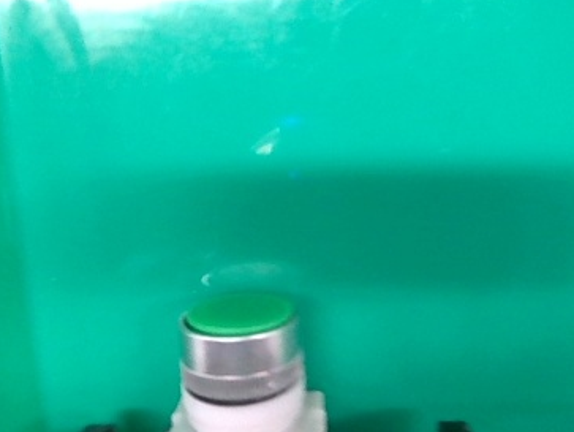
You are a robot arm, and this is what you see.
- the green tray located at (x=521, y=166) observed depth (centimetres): 14
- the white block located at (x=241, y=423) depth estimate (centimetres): 13
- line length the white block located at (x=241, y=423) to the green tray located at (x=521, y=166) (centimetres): 9
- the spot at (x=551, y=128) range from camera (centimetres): 14
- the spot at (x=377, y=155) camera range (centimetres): 14
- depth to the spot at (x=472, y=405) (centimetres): 15
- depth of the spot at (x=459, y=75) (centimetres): 14
